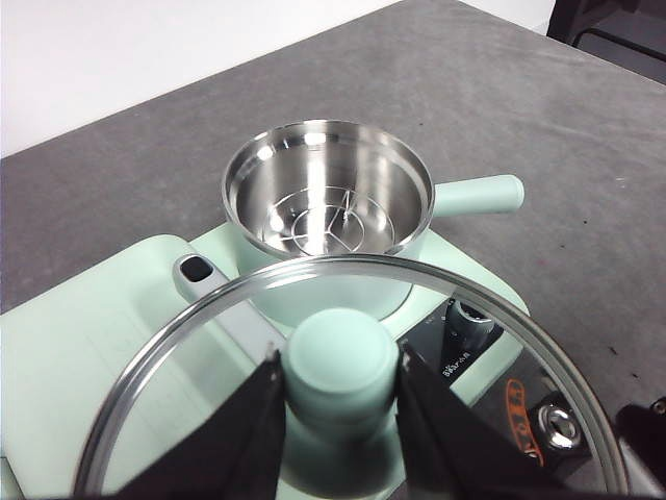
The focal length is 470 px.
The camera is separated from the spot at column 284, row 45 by 77.8 cm.
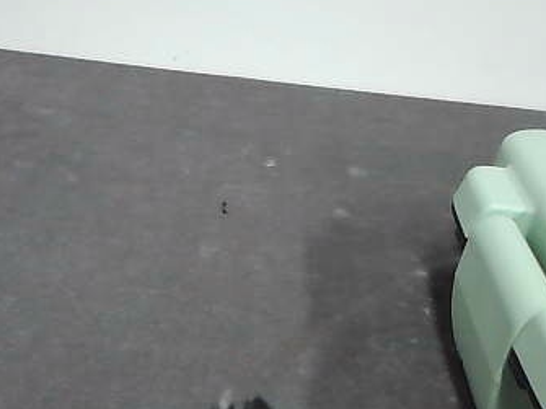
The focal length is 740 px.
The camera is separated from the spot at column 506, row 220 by 32.8 cm.
